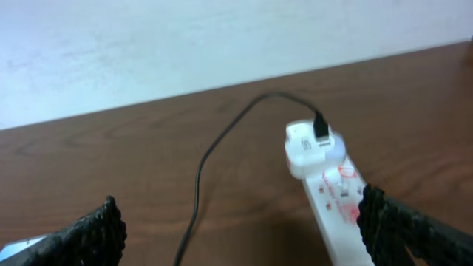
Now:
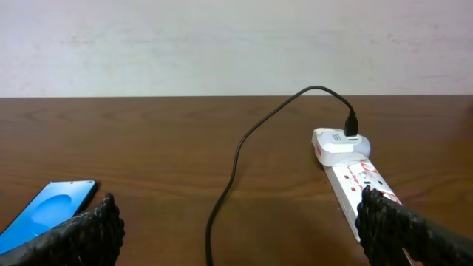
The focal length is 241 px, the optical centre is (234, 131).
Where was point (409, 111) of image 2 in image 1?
[396, 77]
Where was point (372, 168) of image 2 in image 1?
[351, 172]
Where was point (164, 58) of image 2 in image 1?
[116, 65]
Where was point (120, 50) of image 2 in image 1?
[66, 66]
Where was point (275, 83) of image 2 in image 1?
[244, 69]
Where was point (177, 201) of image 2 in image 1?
[141, 245]
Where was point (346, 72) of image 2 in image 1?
[322, 41]
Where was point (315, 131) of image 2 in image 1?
[288, 129]
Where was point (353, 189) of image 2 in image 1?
[328, 207]
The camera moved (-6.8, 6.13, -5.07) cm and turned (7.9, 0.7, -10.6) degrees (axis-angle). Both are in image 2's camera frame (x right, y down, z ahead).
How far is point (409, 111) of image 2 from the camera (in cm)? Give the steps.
Match in image 1: (396, 77)
Lens distortion: small
Corrected for the turn = (396, 77) rotated by (-7.9, -0.7, 10.6) degrees = (394, 141)
Shift in y = 141 - 111 = 30 px
Pixels from centre = 141 - 131 = 10 px
Depth = (focal length * move down - pixels from centre * move ahead) / shift = (241 * 6.13 - 10 * (-5.07)) / 30 = (1477.33 - (-50.7)) / 30 = 1528.03 / 30 = 50.9 cm
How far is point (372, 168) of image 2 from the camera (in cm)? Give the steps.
Match in image 1: (351, 172)
Lens distortion: small
Corrected for the turn = (351, 172) rotated by (-7.9, -0.7, 10.6) degrees = (339, 228)
Shift in y = 228 - 168 = 60 px
Pixels from centre = 228 - 131 = 97 px
Depth = (focal length * move down - pixels from centre * move ahead) / shift = (241 * 6.13 - 97 * (-5.07)) / 60 = (1477.33 - (-491.79)) / 60 = 1969.12 / 60 = 32.8 cm
